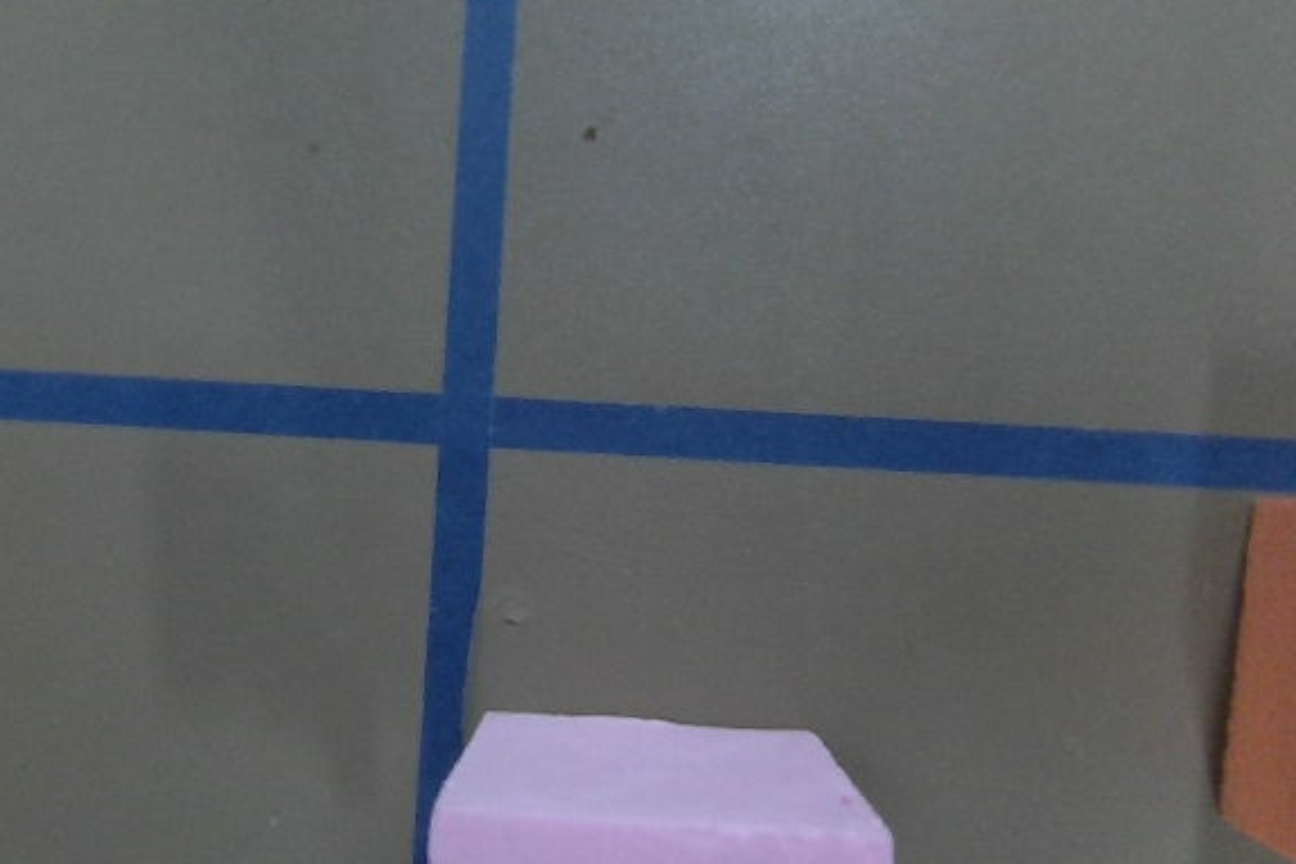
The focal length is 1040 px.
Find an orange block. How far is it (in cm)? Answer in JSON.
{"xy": [1258, 786], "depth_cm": 18.6}
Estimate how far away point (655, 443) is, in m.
0.200
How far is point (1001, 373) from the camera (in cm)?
19.7
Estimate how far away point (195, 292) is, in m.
0.204
